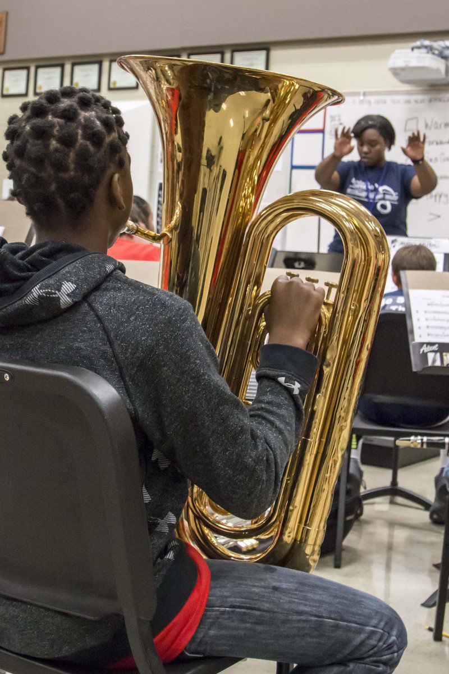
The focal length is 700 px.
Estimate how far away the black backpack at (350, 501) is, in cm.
242.8
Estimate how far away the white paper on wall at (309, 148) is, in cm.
480.5
